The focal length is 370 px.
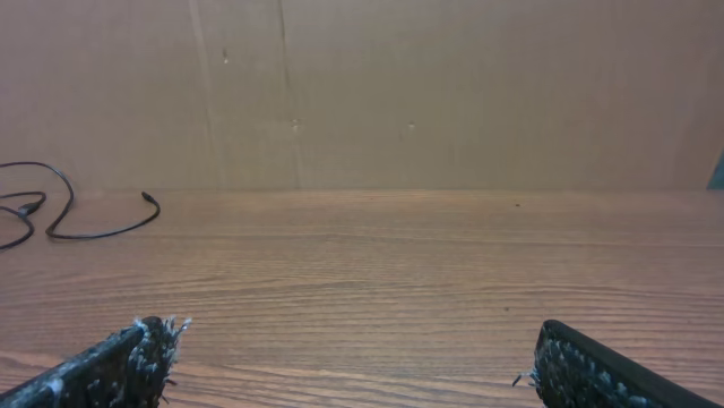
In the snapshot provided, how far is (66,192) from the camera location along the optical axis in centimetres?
69.6

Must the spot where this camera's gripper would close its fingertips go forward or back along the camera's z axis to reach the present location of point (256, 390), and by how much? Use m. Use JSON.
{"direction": "forward", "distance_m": 0.198}

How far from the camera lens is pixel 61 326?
0.367 m

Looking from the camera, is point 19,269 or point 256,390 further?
point 19,269

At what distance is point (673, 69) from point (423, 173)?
0.383 metres

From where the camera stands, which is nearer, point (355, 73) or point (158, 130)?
point (355, 73)

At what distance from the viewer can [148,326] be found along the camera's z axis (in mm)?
83

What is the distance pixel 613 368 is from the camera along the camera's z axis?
0.229 feet

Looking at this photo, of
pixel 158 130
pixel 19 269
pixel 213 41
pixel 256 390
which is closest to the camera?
pixel 256 390

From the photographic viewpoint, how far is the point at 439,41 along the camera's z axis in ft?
1.769

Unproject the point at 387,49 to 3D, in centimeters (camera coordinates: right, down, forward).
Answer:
(4.3, -23.0, 55.1)

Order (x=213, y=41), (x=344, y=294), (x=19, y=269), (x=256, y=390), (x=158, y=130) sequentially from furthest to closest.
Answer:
1. (x=158, y=130)
2. (x=213, y=41)
3. (x=19, y=269)
4. (x=344, y=294)
5. (x=256, y=390)

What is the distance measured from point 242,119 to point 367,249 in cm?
32.2

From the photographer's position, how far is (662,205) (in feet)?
1.778

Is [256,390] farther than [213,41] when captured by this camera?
No

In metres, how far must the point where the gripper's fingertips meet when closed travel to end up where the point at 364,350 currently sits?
0.249

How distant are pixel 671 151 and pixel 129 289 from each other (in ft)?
2.582

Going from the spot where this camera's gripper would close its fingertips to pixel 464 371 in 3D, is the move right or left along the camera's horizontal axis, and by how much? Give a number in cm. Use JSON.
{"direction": "right", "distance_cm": 8.7}

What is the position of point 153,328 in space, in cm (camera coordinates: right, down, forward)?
(-4.8, 2.9, 8.5)

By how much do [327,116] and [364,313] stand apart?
349 mm

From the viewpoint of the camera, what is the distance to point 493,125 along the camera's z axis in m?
0.580

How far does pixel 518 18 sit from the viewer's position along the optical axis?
0.516m

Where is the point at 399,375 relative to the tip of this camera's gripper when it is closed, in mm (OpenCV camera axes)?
(34, 106, 204)

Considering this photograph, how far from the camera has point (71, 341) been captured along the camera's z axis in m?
0.347

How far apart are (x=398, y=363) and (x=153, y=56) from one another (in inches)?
23.33

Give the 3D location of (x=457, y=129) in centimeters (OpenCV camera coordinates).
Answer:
(15.8, -11.6, 58.8)

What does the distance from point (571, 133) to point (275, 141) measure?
0.479 metres
